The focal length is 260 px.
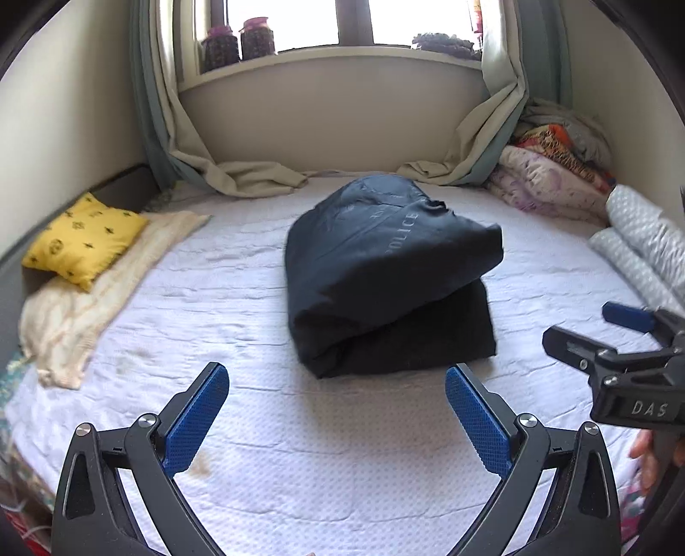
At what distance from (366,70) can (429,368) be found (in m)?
1.005

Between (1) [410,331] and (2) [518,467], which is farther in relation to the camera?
(1) [410,331]

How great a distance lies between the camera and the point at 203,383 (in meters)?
0.088

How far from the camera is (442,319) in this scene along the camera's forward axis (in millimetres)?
317

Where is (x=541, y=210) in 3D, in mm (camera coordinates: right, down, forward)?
(659, -254, 617)

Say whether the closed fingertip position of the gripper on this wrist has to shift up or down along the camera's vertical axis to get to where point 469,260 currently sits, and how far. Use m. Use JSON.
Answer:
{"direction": "up", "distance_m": 0.063}

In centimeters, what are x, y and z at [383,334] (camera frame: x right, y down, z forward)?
(6.0, 5.5, 31.4)

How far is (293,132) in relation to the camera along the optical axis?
0.883 metres

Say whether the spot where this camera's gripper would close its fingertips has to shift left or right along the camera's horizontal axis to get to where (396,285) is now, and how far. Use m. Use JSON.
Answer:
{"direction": "right", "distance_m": 0.064}

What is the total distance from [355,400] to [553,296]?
0.399 metres

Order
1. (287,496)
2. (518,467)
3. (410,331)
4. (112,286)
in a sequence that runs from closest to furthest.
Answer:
(518,467), (287,496), (410,331), (112,286)

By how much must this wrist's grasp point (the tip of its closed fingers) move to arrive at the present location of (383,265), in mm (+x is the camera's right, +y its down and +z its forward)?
(49, -59, 129)

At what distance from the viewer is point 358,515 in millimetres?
173

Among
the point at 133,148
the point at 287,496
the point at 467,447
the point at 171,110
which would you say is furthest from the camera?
the point at 133,148

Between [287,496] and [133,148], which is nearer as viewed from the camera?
[287,496]

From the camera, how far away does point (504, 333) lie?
32.3 cm

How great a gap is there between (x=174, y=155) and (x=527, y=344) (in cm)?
112.4

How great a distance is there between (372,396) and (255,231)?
1.672 ft

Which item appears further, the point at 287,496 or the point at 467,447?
the point at 467,447

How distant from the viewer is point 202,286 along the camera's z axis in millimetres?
475

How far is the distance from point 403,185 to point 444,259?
166 millimetres

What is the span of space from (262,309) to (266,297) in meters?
0.030

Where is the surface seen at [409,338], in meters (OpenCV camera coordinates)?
(0.091, 0.059, 0.307)

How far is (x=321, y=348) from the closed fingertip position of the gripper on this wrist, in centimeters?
16.9

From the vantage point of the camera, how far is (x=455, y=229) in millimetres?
232

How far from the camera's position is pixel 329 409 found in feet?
0.880

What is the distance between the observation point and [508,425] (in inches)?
2.42
